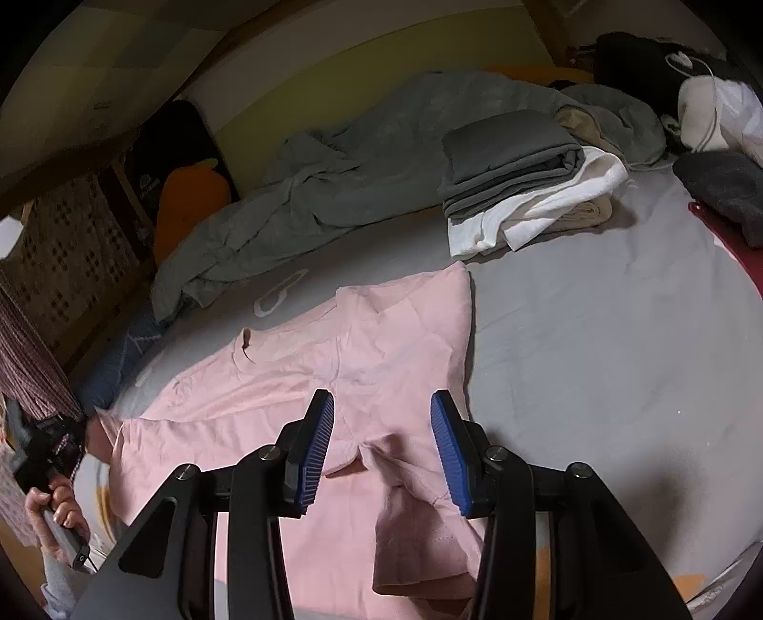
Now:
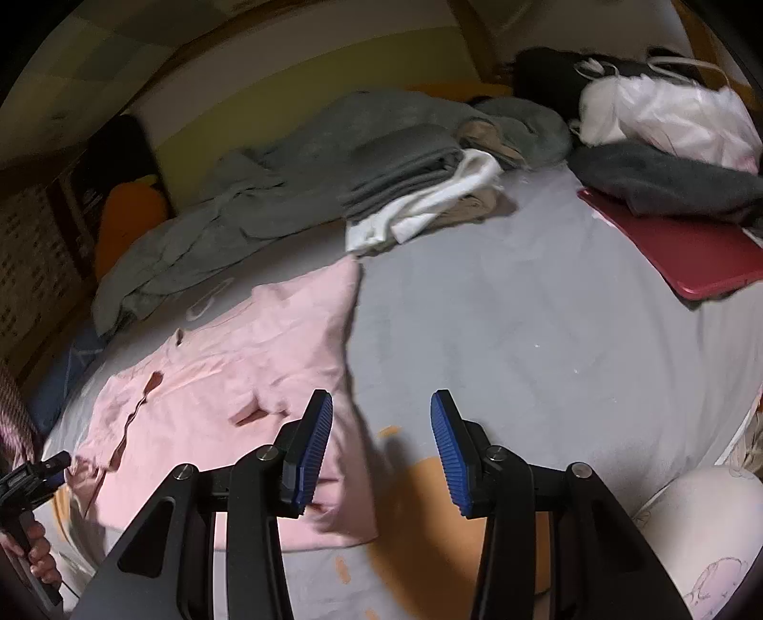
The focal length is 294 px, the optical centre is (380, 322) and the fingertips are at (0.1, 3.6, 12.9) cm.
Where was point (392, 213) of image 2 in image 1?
[504, 214]
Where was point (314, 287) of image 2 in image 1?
[416, 299]
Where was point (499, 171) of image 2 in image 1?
[626, 177]
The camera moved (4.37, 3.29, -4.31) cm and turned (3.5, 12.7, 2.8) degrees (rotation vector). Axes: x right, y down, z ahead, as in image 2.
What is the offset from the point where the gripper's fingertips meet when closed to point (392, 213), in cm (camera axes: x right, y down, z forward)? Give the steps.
Same point in image 1: (504, 214)
Lens distortion: too large to triangulate
Estimated depth ≈ 32.1 cm
Right of the camera ≈ 1.3 cm
Down from the camera ≈ -12.5 cm
Offset = (right, down, depth) − fingertips = (1.3, -12.5, 32.1) − (0.1, 3.6, 12.9) = (1.2, -16.1, 19.2) cm
Is that point where the fingertips would close? no
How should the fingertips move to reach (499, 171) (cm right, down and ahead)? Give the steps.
Same point in image 1: (626, 177)
Lens distortion: too large to triangulate
Estimated depth ≈ 26.1 cm
Right of the camera ≈ 12.4 cm
Down from the camera ≈ -15.8 cm
Offset = (right, down, depth) − fingertips = (12.4, -15.8, 26.1) − (0.1, 3.6, 12.9) = (12.3, -19.4, 13.2) cm
Is that point where the fingertips would close? no
